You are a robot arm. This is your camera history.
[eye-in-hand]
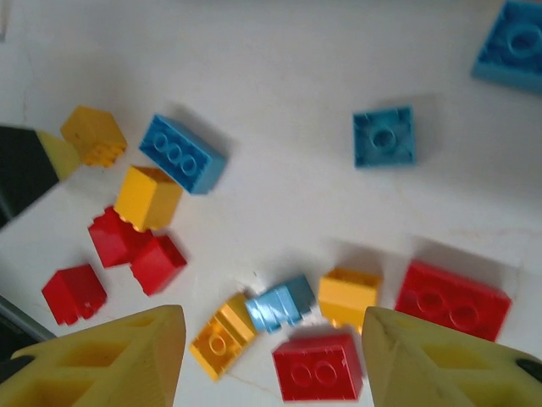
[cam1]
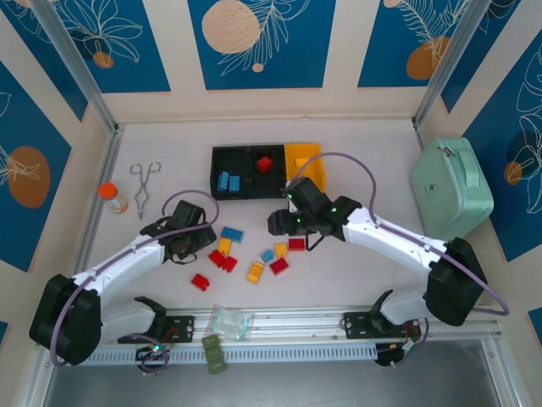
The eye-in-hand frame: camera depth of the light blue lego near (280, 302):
20 cm
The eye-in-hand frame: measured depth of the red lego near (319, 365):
20 cm
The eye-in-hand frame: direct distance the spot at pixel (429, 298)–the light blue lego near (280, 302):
8 cm
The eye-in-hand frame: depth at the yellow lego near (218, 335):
23 cm
